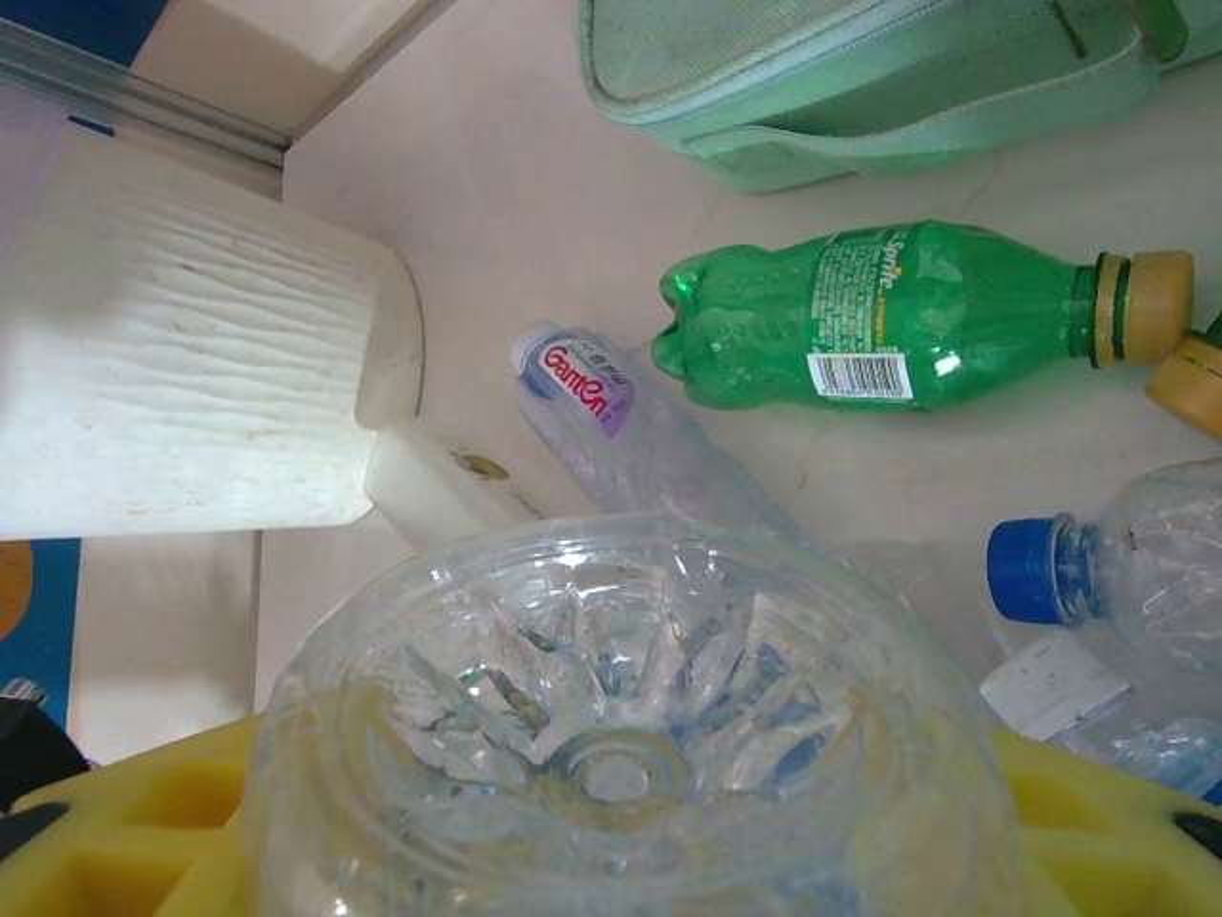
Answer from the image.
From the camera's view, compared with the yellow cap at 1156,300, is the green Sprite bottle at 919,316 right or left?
Left
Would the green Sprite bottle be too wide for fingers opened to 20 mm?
Yes
